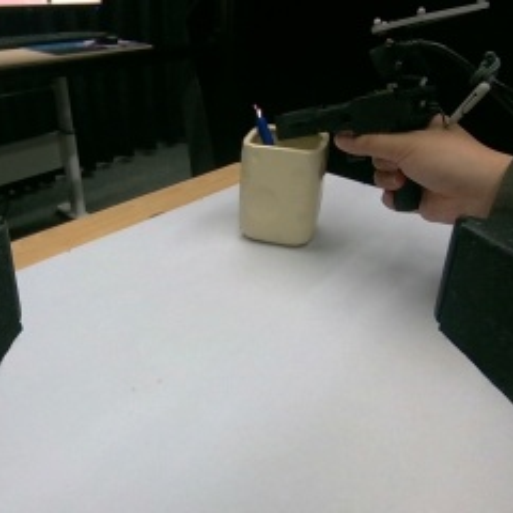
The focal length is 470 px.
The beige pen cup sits 46.3cm from the camera.
